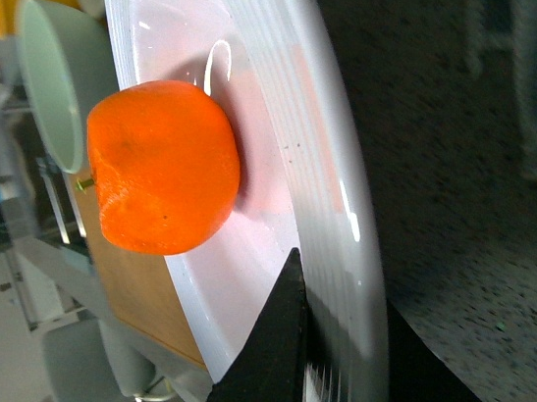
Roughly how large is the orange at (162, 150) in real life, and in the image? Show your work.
True size ~ 6.7 cm
Edges: (150, 83), (181, 252)
Size in the image = sqrt((181 - 150)**2 + (252 - 83)**2) = 172 px
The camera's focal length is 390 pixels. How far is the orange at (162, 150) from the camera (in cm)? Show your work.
Distance = focal length * true size / size in the image = 390 * 6.7 / 172 = 15.2 cm
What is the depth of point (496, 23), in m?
0.108
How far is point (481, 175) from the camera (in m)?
0.128
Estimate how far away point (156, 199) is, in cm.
13.8
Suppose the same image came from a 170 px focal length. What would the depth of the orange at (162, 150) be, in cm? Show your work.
Distance = focal length * true size / size in the image = 170 * 6.7 / 172 = 6.6 cm
